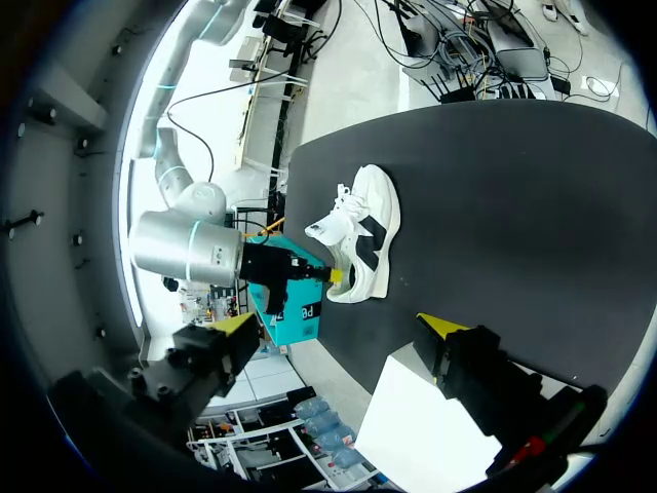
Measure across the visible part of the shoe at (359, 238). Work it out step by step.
Real size ≈ 25.6 cm
Edges: (341, 184), (380, 298)
Size in the image = sqrt((380 - 341)^2 + (298 - 184)^2) = 120 px
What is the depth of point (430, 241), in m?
0.360
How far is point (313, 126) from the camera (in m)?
2.375
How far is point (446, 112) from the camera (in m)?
0.304
